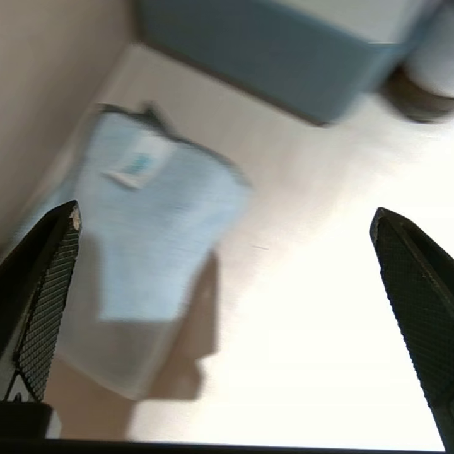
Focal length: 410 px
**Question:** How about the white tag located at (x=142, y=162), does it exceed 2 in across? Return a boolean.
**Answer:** False

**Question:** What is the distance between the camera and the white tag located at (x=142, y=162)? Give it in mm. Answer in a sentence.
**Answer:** The white tag located at (x=142, y=162) lies at roughly 244 mm from the camera.

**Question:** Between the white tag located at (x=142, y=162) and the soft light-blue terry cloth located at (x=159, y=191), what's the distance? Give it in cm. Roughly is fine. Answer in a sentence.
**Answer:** The white tag located at (x=142, y=162) and the soft light-blue terry cloth located at (x=159, y=191) sit about 2 cm from each other.

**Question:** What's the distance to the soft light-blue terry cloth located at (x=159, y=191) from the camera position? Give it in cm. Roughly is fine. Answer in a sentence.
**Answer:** The soft light-blue terry cloth located at (x=159, y=191) lies at roughly 24 cm from the camera.

